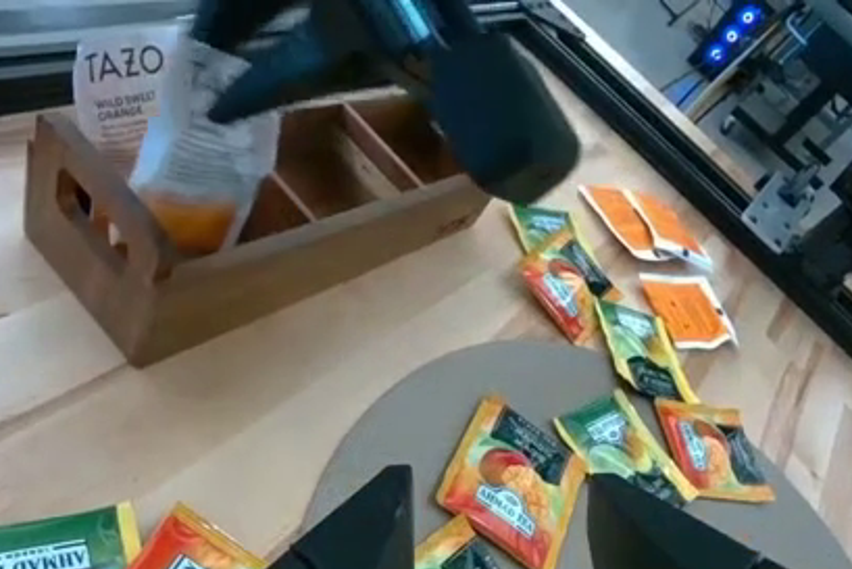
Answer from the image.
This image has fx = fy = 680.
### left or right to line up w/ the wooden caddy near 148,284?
For the wooden caddy near 148,284, it's left.

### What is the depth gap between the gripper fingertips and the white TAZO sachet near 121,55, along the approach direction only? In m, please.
0.166 m from the fingertips.

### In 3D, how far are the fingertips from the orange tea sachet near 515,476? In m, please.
0.216 m away.

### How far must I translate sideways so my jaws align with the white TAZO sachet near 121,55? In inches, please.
Around 5.0 in left.

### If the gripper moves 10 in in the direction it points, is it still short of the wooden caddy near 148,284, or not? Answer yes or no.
No.

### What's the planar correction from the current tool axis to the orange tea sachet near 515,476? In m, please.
Shift 0.021 m right and 0.098 m down.

